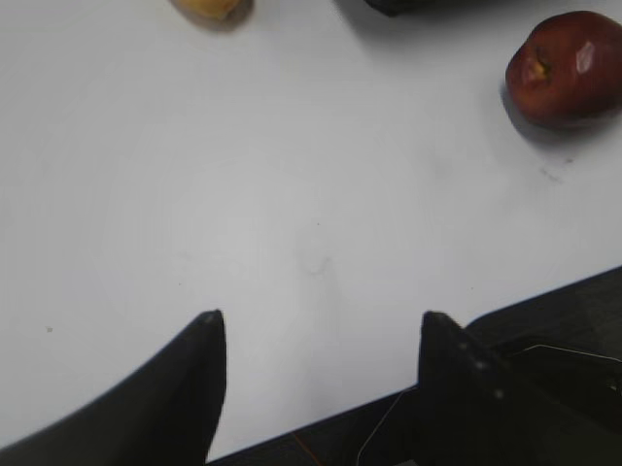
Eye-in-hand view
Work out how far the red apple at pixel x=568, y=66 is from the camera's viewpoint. Its depth is about 27.9 centimeters.
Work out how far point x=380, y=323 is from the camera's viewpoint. Its depth is about 30.1 centimeters.
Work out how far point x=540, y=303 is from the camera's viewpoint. Its depth is about 30.7 centimeters.
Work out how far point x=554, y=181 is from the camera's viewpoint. Its depth is about 32.4 centimeters.
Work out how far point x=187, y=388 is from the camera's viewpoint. Its depth is about 8.6 centimeters.
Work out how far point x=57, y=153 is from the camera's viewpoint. Its depth is about 34.0 centimeters.
